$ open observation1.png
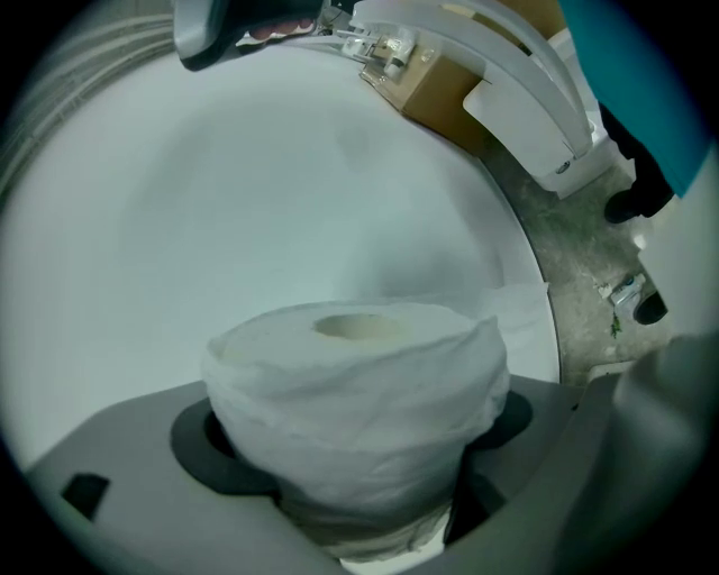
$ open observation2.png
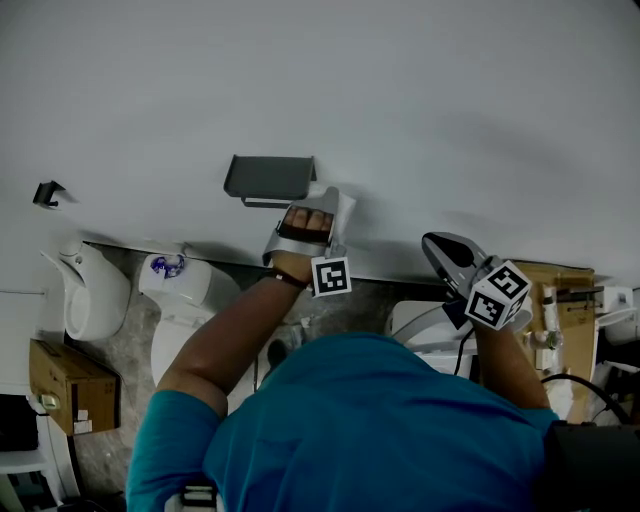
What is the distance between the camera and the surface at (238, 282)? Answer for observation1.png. roughly 14.7 centimetres
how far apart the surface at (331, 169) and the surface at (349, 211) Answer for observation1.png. roughly 9.0 centimetres
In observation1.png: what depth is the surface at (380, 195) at roughly 23.4 centimetres
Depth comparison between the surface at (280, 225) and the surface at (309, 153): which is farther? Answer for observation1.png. the surface at (309, 153)
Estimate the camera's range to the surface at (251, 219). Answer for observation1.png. roughly 16.9 centimetres
